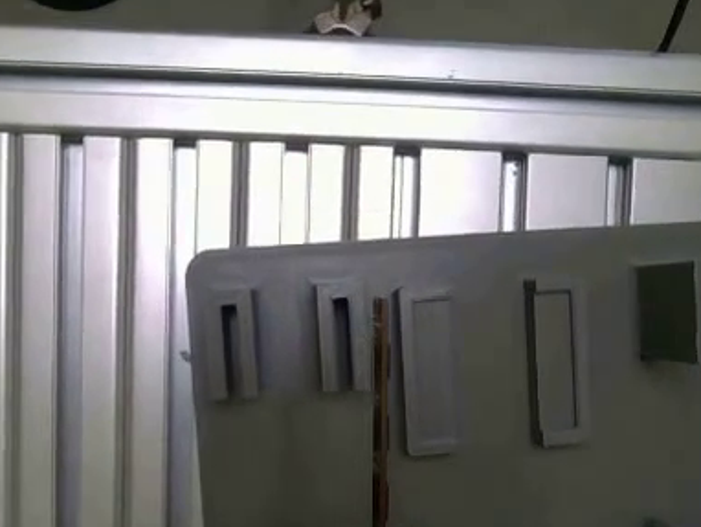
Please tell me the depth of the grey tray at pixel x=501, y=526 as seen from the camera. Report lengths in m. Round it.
Maybe 0.25 meters.

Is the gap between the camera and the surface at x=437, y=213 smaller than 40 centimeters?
Yes.

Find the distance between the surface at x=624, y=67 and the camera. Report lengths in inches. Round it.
The camera is 11 inches from the surface at x=624, y=67.

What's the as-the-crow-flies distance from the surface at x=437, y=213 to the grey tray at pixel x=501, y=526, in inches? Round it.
Best guess: 5 inches.

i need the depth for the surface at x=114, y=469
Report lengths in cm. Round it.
About 25 centimeters from the camera.

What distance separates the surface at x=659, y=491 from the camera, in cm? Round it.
Somewhere near 26 centimeters.

